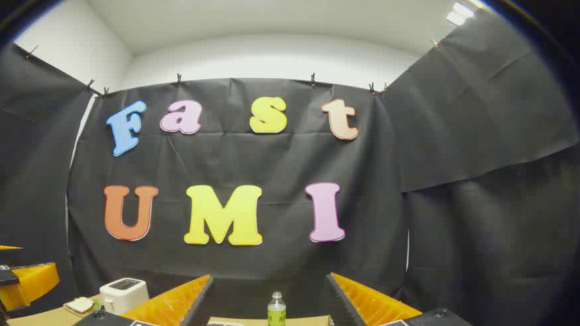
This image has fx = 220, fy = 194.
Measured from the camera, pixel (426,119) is 34.0 inches away.
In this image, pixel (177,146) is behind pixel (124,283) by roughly 19.1 inches.
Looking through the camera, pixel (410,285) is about 28.9 inches away.
